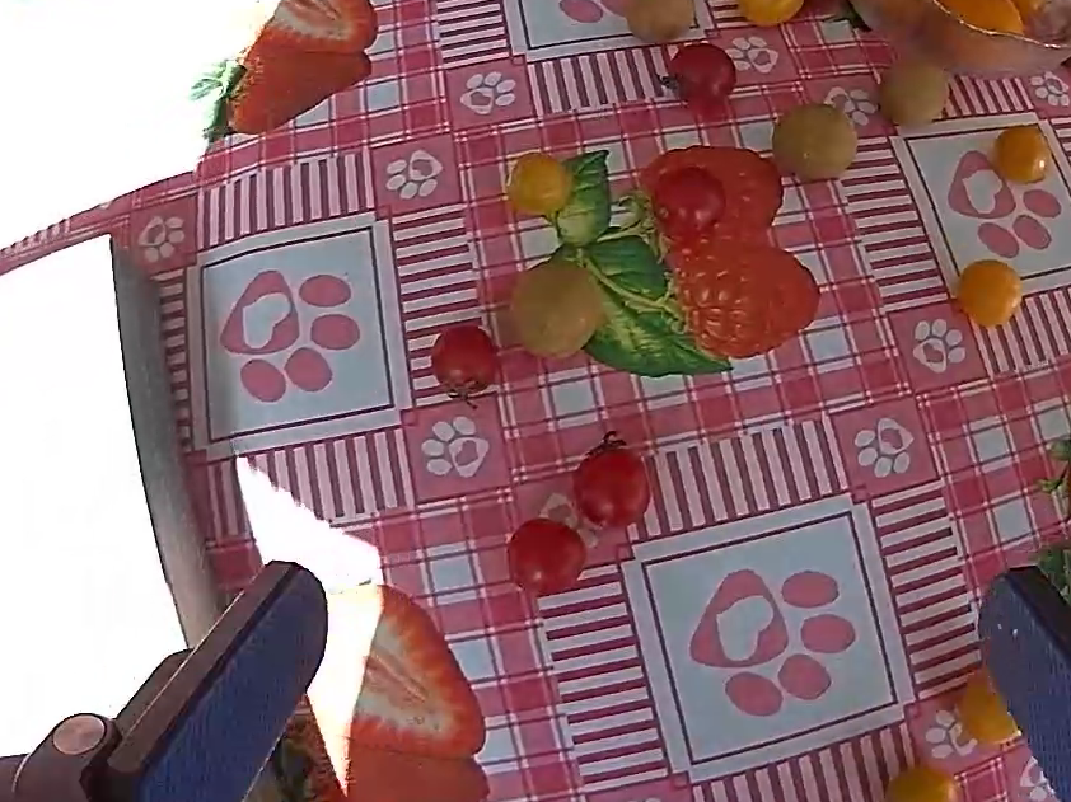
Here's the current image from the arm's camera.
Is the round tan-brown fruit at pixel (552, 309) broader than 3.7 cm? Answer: Nope
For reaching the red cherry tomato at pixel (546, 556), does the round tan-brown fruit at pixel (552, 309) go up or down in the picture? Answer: Down
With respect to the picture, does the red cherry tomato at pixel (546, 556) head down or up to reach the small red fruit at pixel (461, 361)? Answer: Up
